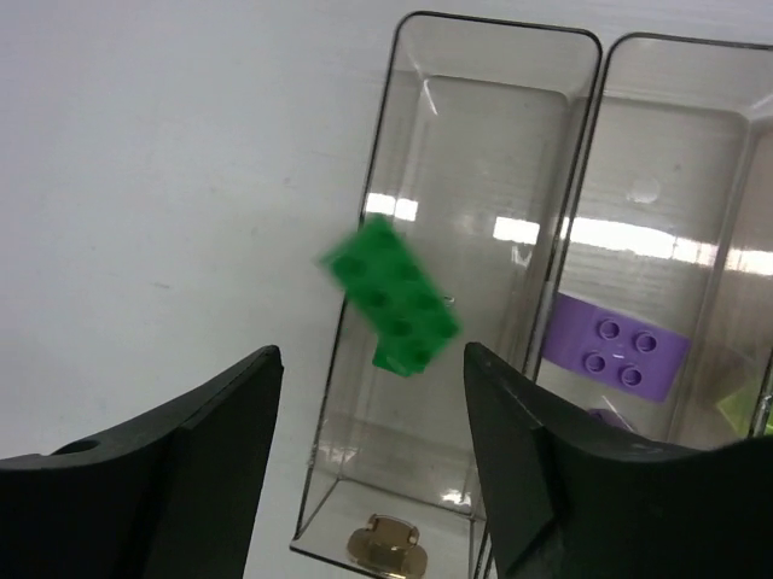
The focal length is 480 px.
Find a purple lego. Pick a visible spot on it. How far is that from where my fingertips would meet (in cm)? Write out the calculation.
Where the fingertips would meet: pixel (372, 354), depth ≈ 14.9 cm
Purple lego: pixel (615, 350), depth ≈ 21.0 cm
Ahead = object depth − fingertip depth = 21.0 − 14.9 = 6.1 cm
Right of the fingertips ≈ 10.5 cm
Down from the fingertips ≈ 0.6 cm
Total distance = √(ahead² + right² + down²) = √(6.1² + 10.5² + 0.6²) = 12.2 cm
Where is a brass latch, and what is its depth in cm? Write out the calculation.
Position in the image: (387, 544)
Edges: (352, 534), (427, 559)
Size in pixels = √((427 − 352)² + (559 − 534)²) = 79 px
Physical size ≈ 3.6 cm
Depth = focal length × physical size ÷ size in pixels = 480 × 3.6 ÷ 79 = 21.9 cm
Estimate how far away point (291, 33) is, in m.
0.252
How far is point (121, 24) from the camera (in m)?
0.270
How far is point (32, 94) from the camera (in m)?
0.285
